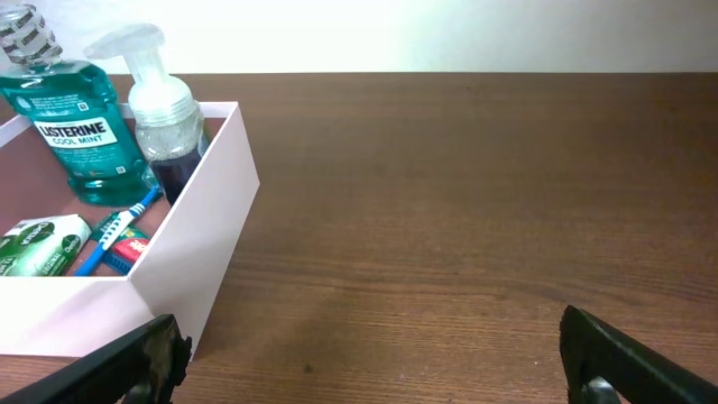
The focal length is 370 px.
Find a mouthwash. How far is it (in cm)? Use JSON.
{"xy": [58, 91], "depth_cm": 27.7}
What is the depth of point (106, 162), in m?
0.325
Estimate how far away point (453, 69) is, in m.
0.580
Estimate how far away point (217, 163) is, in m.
0.278
